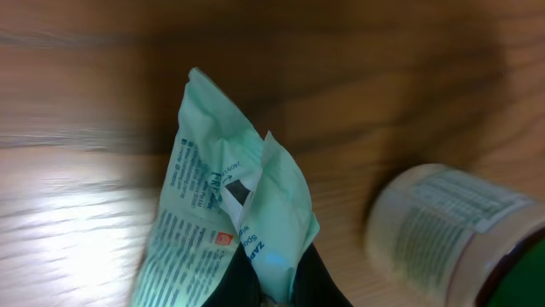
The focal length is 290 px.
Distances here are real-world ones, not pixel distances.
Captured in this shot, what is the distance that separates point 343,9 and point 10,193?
137mm

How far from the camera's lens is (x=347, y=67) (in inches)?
4.77

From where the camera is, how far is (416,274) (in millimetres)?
119

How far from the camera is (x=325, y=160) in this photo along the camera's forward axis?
13.2 cm

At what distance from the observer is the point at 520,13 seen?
0.14 metres

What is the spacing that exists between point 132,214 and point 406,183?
12.3 centimetres

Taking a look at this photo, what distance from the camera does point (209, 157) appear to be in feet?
0.34

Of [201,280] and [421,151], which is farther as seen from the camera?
[421,151]

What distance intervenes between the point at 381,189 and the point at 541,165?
5.14 inches

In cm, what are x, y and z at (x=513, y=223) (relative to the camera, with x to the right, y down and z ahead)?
(8.5, 2.4, 9.9)

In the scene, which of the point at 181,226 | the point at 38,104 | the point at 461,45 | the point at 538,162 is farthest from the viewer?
the point at 538,162

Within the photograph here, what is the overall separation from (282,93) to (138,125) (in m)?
0.06

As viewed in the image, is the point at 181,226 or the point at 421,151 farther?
the point at 421,151

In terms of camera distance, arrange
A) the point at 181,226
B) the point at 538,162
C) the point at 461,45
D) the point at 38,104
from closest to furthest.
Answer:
1. the point at 38,104
2. the point at 181,226
3. the point at 461,45
4. the point at 538,162

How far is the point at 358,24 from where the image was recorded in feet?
0.39

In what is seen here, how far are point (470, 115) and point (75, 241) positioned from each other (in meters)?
0.20

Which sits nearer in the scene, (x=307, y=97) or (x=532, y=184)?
(x=307, y=97)

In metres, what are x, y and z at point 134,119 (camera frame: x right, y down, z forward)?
(-0.049, -0.012, 0.100)

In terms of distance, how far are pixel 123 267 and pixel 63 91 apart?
0.232 feet

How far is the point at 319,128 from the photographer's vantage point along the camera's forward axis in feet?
0.41

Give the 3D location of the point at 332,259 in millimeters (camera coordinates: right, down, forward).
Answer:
(32, 56, 151)

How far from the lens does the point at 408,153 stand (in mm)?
147

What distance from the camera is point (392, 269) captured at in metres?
0.13
